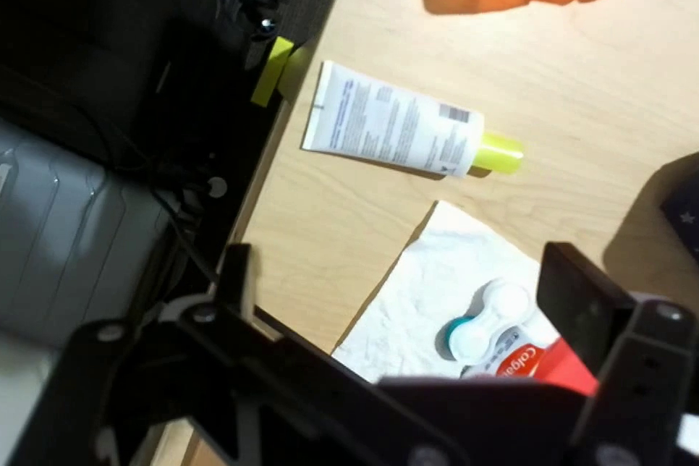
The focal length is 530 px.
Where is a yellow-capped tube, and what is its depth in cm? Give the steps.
Position in the image: (405, 120)
Edges: (312, 104), (520, 159)
Span in pixels = √((520 - 312)² + (159 - 104)²) = 215 px
True span ≈ 12.7 cm
Distance = focal length × true span / span in pixels = 530 × 12.7 / 215 = 31.3 cm
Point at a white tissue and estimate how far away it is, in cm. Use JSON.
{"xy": [391, 312], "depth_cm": 35.3}
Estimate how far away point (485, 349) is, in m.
0.351
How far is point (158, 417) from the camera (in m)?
0.115
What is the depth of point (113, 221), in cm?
90.3
